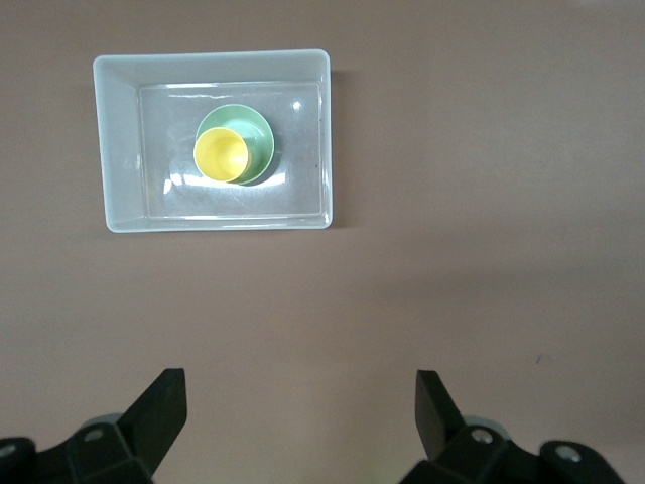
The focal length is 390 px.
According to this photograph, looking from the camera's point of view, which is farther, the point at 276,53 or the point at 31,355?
the point at 31,355

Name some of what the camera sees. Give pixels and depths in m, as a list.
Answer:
- cup (222, 154): 0.571 m
- bowl (260, 136): 0.627 m
- tub (119, 151): 0.585 m

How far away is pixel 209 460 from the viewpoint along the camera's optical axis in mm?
698

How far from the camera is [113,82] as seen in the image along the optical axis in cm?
56.7

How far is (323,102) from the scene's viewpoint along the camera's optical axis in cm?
60.2

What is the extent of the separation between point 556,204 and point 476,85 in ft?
0.78

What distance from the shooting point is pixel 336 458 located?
0.70m

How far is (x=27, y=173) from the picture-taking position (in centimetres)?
63.8

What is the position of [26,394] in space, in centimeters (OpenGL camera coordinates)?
(-52.7, -26.2, -68.3)

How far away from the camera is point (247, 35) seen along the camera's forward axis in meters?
0.61

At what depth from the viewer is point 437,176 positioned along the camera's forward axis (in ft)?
2.09

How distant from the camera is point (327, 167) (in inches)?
22.08

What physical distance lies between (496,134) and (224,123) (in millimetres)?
438

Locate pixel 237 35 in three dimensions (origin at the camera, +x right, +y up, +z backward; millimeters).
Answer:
(-140, 333, -614)

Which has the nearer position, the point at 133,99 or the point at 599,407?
the point at 133,99

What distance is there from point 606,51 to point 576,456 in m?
0.74

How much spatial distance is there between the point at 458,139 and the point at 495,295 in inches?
10.59

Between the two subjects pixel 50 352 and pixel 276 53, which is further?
pixel 50 352
